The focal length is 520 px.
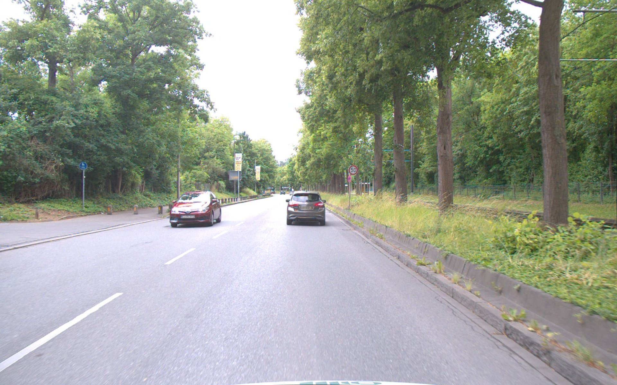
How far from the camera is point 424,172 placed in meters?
75.7

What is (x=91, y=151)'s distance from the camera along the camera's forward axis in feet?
103

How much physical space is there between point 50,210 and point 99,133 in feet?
23.2

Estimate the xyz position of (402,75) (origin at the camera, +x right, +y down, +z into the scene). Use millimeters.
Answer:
(3896, -4733, 22680)

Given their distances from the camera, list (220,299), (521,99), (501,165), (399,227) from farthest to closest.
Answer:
(501,165) > (521,99) > (399,227) > (220,299)

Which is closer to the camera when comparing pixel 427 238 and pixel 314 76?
pixel 427 238

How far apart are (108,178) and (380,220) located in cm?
2489

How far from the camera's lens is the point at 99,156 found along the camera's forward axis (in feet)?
103

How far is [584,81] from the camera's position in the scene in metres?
31.0

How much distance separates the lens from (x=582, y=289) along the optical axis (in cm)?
614

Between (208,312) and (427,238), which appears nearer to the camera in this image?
(208,312)

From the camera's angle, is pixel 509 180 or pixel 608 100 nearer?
pixel 608 100

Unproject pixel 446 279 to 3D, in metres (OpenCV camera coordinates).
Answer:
(2.15, 1.39, 8.40)

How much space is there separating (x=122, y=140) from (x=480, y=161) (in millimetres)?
33355

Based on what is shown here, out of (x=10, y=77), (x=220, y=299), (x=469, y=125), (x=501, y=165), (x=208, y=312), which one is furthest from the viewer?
(x=469, y=125)

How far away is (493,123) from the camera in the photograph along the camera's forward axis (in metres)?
45.0

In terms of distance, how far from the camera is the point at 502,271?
748cm

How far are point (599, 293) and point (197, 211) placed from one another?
60.8 ft

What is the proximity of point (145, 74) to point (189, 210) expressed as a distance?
14936 mm

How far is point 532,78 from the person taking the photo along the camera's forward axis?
1524 inches

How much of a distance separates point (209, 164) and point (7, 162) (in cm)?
5379

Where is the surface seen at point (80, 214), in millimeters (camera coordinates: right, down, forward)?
(-12578, 1303, 27983)

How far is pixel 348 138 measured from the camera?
4790 centimetres
